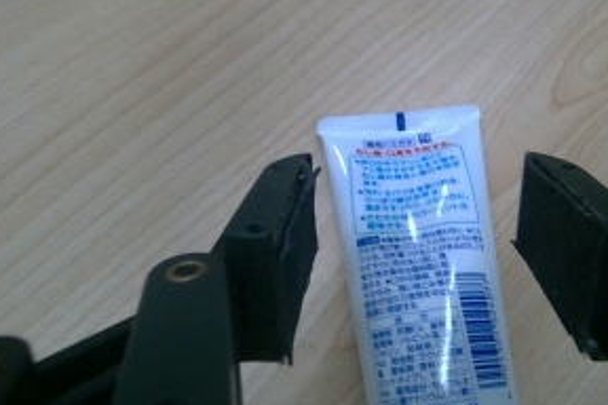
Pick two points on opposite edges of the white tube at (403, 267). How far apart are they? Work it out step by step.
Actual size ≈ 5.1 cm
Edges: (349, 275), (496, 256)
Size in pixels = sqrt((496 - 349)^2 + (275 - 256)^2) = 148 px
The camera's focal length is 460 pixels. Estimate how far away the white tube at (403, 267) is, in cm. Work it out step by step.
Distance = focal length * actual size / size in pixels = 460 * 5.1 / 148 = 15.9 cm
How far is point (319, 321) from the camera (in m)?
0.16
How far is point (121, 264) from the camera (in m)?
0.16
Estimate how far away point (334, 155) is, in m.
0.17
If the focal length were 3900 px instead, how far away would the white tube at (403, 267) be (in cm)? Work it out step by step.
Distance = focal length * actual size / size in pixels = 3900 * 5.1 / 148 = 134.4 cm
